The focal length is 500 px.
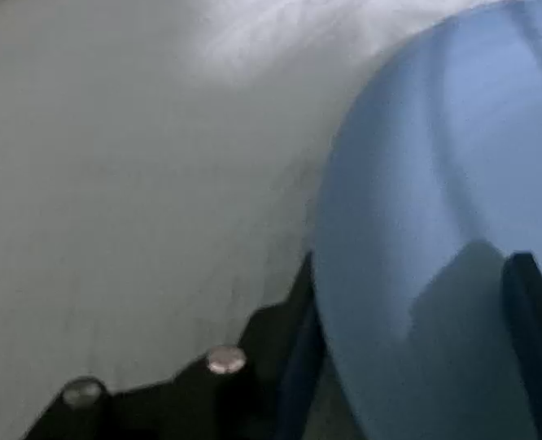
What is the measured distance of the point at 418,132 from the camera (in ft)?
0.45

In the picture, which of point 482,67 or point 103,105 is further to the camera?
point 103,105

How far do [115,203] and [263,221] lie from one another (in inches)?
1.96

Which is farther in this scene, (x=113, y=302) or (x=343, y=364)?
(x=113, y=302)

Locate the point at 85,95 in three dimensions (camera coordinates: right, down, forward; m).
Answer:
(-0.076, -0.045, 0.185)

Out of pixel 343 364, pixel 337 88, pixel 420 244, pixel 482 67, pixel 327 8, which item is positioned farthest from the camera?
pixel 327 8

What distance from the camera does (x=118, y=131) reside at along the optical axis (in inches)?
6.80

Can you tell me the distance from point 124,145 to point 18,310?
0.07 m

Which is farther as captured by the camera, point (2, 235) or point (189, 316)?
point (2, 235)

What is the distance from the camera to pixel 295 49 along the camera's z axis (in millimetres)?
183

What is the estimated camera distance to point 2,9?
234mm

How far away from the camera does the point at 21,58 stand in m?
0.21

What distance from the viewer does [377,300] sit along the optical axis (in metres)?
0.11

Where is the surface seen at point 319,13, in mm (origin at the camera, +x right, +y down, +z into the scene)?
(17, -84, 192)

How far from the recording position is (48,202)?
16.1 centimetres

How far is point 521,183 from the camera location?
0.13 meters

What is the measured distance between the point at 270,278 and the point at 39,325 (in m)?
0.07

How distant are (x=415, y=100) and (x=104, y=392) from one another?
0.367ft

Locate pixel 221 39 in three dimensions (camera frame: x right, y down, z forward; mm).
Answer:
(-22, -70, 191)

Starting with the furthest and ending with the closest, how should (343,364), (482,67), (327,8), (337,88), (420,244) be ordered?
(327,8) > (337,88) > (482,67) > (420,244) > (343,364)

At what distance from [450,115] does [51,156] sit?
0.457ft

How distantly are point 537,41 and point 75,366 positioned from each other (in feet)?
0.59

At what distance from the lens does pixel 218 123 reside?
167 mm
